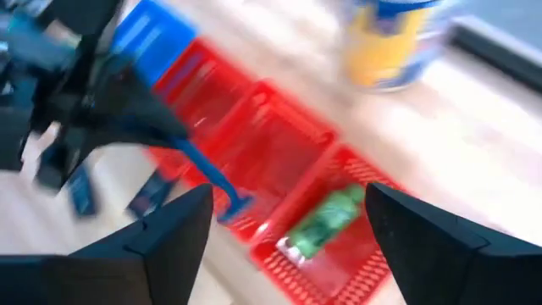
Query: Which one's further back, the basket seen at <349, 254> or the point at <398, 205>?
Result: basket seen at <349, 254>
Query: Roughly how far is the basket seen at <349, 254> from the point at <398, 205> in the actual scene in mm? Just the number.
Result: 252
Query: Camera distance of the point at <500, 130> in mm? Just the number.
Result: 305
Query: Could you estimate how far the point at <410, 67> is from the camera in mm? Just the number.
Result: 276
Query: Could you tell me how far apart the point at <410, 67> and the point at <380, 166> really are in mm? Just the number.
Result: 114
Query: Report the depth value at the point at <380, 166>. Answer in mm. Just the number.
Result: 325
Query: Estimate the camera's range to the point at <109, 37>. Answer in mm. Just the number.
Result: 188
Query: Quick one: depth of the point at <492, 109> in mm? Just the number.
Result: 310
